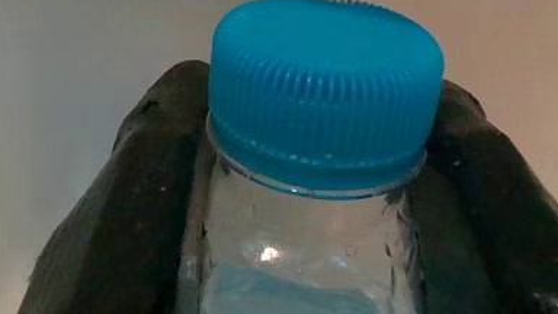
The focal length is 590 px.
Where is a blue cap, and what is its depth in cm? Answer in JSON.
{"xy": [327, 85], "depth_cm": 6.5}
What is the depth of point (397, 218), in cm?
7.3
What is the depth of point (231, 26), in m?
0.07
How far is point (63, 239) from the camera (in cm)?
6.2
